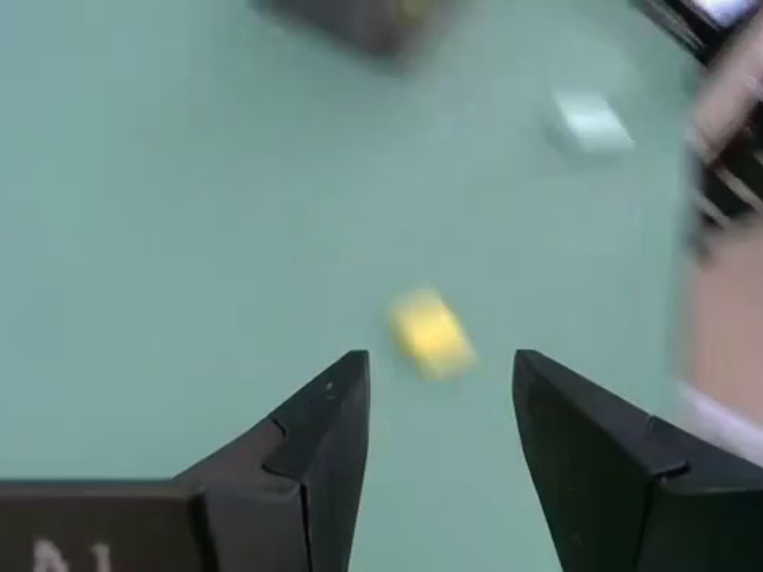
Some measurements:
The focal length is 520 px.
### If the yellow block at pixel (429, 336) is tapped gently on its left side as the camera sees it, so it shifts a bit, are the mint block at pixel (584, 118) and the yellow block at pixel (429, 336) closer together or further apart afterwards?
Closer together.

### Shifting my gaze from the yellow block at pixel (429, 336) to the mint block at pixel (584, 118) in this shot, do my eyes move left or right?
Right.

